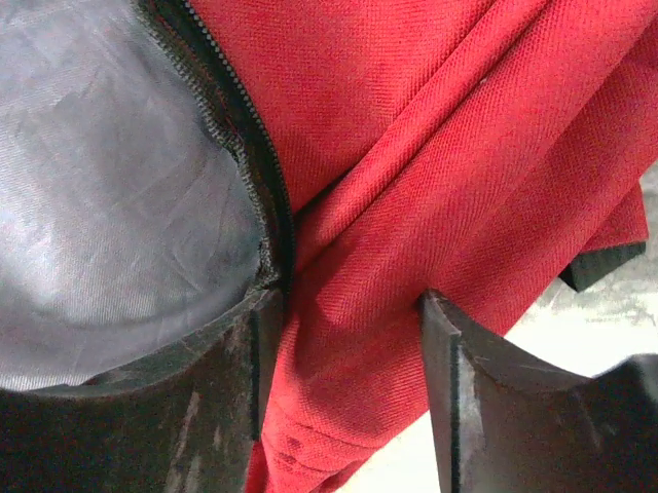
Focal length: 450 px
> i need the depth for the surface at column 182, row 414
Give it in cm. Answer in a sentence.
The camera is separated from the surface at column 182, row 414 by 8.0 cm.
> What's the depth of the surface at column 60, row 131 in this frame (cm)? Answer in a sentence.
In this image, the depth of the surface at column 60, row 131 is roughly 12.7 cm.
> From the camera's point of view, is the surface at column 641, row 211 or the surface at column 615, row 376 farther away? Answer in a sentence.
Depth comparison of the surface at column 615, row 376 and the surface at column 641, row 211: the farther is the surface at column 641, row 211.
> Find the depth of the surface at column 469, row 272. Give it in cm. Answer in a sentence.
In camera coordinates, the surface at column 469, row 272 has a depth of 13.4 cm.
